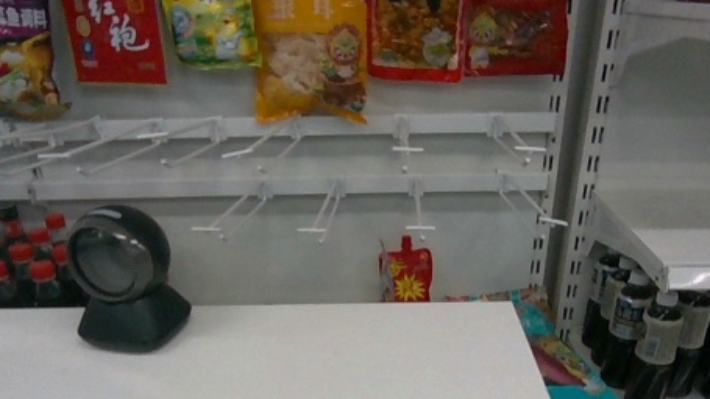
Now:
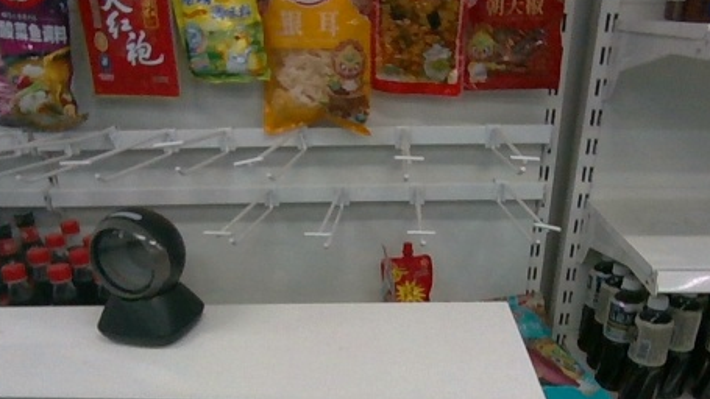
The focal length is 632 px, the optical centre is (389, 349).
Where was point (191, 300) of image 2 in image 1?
[177, 302]
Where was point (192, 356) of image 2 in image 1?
[179, 362]
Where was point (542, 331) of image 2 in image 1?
[546, 327]
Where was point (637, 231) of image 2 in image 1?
[645, 224]
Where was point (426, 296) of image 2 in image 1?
[426, 291]
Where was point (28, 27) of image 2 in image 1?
[6, 10]
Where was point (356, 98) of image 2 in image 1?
[352, 85]
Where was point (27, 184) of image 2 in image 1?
[8, 177]
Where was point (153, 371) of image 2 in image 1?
[136, 380]
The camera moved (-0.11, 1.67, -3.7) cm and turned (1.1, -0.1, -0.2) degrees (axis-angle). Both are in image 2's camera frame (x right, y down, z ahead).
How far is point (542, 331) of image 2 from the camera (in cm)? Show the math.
Same point in image 1: (546, 327)
Lens distortion: small
Without the rotation = (546, 327) rotated by (-1.1, 0.1, 0.2) degrees = (547, 340)
Parallax in y = 340 - 331 = 9 px, too small to triangulate
Depth by eye ≈ 109.5 cm
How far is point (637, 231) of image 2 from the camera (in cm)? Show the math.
Same point in image 1: (645, 224)
Lens distortion: small
Without the rotation = (645, 224) rotated by (-1.1, 0.1, 0.2) degrees = (646, 237)
Parallax in x = 646 - 637 = 9 px, too small to triangulate
Depth by eye ≈ 98.6 cm
